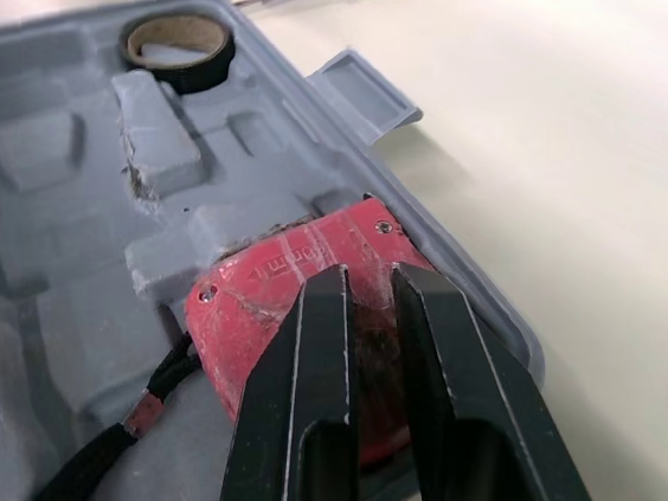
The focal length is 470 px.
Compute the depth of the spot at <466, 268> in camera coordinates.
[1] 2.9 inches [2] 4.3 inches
2
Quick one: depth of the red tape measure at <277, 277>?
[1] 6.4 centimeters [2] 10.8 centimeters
2
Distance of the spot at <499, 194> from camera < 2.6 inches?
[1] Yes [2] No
2
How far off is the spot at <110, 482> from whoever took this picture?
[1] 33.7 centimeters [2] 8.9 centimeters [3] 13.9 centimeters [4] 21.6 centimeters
2
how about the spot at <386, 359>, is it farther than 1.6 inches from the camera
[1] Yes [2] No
1
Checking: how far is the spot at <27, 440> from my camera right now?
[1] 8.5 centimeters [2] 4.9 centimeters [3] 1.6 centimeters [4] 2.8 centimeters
1
